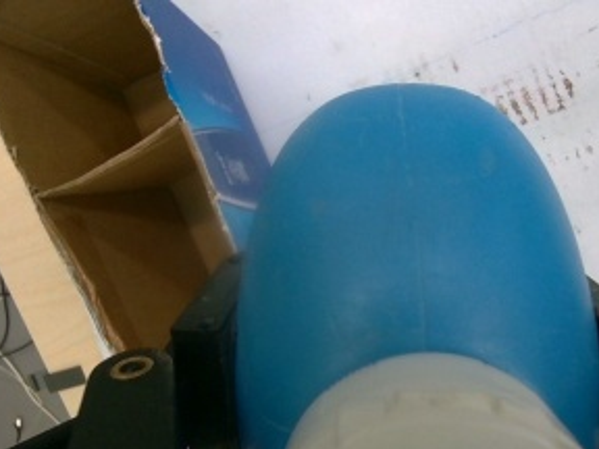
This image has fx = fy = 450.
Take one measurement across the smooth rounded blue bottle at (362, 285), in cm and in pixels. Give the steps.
Actual size ≈ 6.1 cm
Opposite edges: (240, 299), (579, 261)
Size in the image = sqrt((579 - 240)^2 + (299 - 261)^2) = 341 px
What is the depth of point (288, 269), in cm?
7.6
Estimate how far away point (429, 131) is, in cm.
8.2
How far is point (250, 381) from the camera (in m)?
0.07
